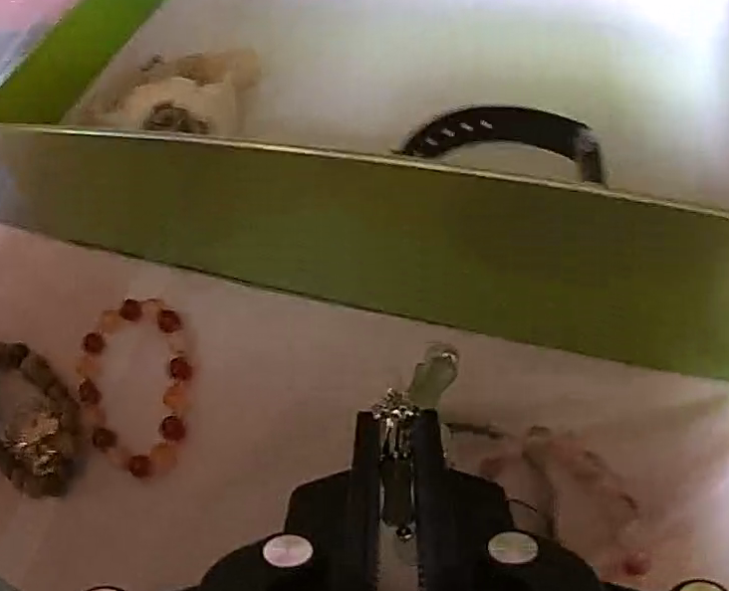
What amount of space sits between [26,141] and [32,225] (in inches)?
3.60

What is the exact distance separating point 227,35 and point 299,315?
7.31 inches

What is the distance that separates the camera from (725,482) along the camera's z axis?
143 mm

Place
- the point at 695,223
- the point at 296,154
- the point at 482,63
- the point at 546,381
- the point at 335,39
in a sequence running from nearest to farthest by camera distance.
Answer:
1. the point at 695,223
2. the point at 296,154
3. the point at 546,381
4. the point at 482,63
5. the point at 335,39

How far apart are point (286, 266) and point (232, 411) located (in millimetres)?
49

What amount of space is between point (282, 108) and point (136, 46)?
80mm

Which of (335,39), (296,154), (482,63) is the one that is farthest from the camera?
(335,39)

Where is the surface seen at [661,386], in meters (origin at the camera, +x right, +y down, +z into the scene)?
(0.086, 0.027, 0.162)

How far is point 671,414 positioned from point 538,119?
10.6 cm

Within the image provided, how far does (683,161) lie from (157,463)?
21.1cm

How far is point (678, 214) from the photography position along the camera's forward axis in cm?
10.9

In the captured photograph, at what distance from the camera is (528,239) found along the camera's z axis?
134 mm

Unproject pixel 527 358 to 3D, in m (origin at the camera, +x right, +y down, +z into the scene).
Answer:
(0.048, 0.019, 0.176)

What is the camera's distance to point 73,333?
219mm

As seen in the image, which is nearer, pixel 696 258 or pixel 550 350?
pixel 696 258

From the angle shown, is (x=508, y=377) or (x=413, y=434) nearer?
(x=413, y=434)

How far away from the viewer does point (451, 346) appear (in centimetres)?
18.3

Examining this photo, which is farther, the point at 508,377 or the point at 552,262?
the point at 508,377

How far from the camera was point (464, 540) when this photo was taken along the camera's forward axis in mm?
82

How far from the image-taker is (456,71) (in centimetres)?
25.0

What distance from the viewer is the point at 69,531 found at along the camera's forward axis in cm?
17.6

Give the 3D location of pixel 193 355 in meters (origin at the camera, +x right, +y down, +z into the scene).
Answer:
(-0.058, 0.021, 0.202)

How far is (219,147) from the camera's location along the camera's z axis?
14.5cm
